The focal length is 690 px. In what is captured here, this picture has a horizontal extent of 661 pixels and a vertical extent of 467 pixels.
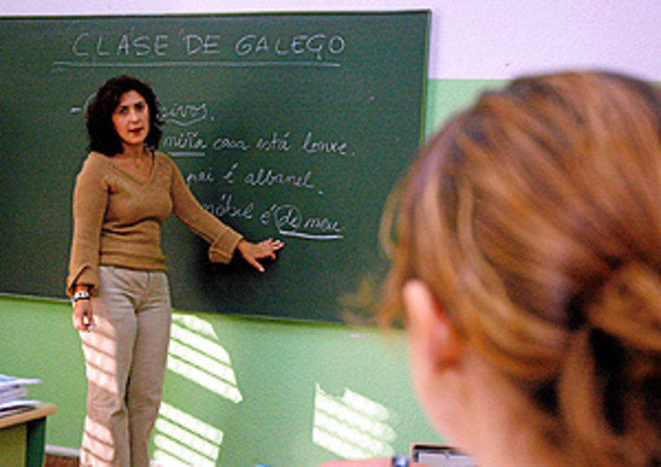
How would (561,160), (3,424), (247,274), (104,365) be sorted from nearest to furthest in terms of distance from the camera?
1. (561,160)
2. (3,424)
3. (104,365)
4. (247,274)

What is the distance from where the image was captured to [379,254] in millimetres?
2982

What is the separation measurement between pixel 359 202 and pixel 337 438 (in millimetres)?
1046

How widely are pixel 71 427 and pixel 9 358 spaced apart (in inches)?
18.4

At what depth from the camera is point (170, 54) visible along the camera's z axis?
322cm

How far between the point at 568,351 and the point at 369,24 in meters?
2.78

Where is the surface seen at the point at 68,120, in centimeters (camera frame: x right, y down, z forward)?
(-125, -54, 332)

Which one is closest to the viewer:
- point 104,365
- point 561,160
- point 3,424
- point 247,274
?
point 561,160

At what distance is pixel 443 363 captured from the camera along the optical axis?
423 mm

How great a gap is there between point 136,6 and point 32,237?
47.7 inches

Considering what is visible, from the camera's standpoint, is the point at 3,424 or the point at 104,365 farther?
the point at 104,365

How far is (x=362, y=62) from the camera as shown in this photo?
2998 millimetres

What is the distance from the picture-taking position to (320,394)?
3.07 meters

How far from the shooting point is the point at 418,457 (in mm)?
1557

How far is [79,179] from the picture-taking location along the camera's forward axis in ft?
8.50

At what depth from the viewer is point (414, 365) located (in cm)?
45

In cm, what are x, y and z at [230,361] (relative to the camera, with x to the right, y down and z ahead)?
(-45, 58, 314)

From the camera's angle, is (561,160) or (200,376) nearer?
(561,160)

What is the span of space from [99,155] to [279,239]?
0.85m

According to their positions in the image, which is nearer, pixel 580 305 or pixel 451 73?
pixel 580 305

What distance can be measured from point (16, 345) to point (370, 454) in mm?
1807

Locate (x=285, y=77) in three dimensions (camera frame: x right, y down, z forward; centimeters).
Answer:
(-20, -69, 309)

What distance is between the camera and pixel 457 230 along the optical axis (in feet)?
1.30
